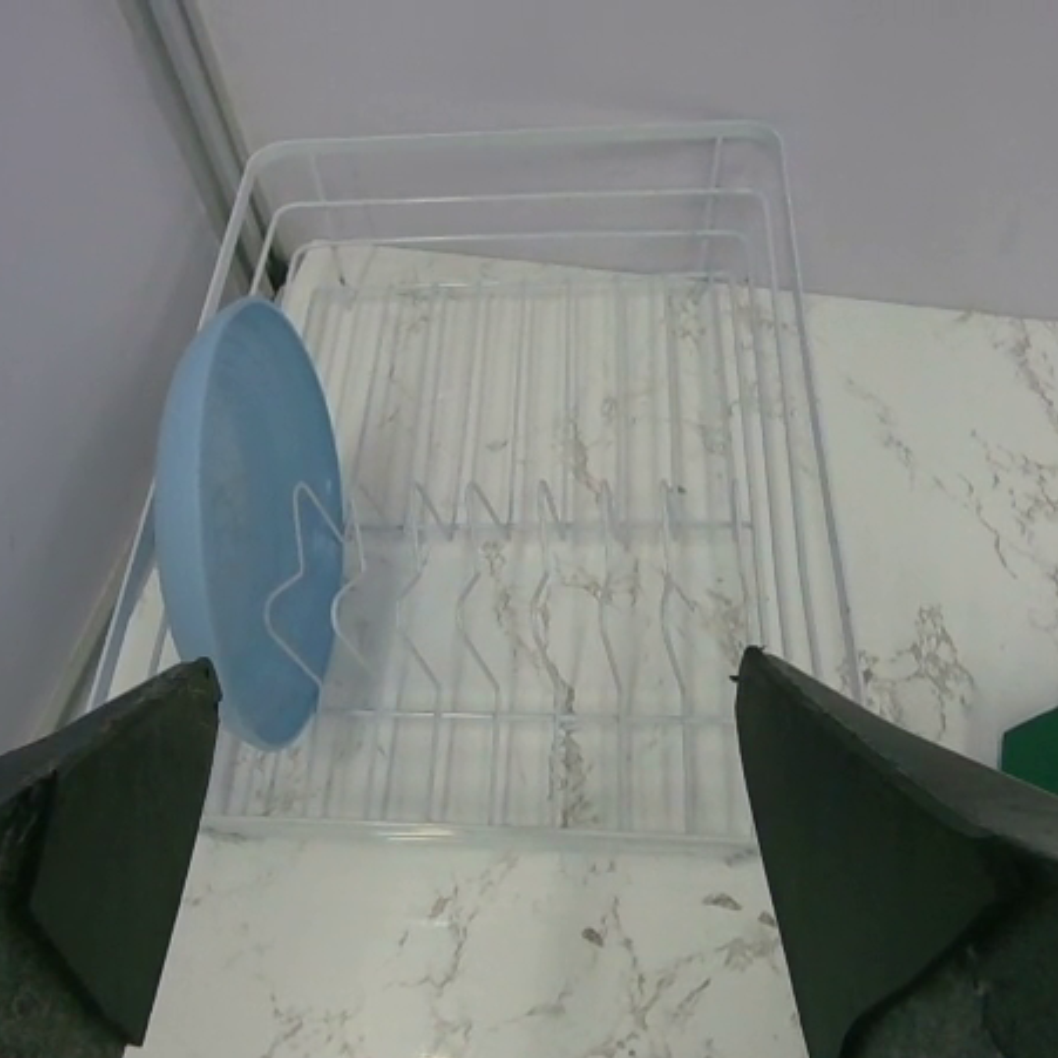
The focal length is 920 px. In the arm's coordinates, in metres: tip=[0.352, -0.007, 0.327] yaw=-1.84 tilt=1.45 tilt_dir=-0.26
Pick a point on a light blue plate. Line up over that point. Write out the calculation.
Light blue plate: at (245, 432)
Going straight down, the gripper lands at: (540, 979)
Offset right in the image ≈ -0.115 m
Offset up in the image ≈ 0.199 m
Image right, in the arm's axes = (cos(yaw), sin(yaw)) = (cos(-1.84), sin(-1.84)) = (-0.266, -0.964)
Image up, in the arm's axes = (-sin(yaw), cos(yaw)) = (0.964, -0.266)
Move = offset right × image right + offset up × image up = -0.115 × (-0.266, -0.964) + 0.199 × (0.964, -0.266) = (0.222, 0.058) m
Target = tip + move = (0.352, -0.007) + (0.222, 0.058) = (0.574, 0.051) m
Distance to move = √(0.222² + 0.058²) = 0.229 m
Lined up already (within 0.02 m)? 0.229 ≥ 0.02, so no
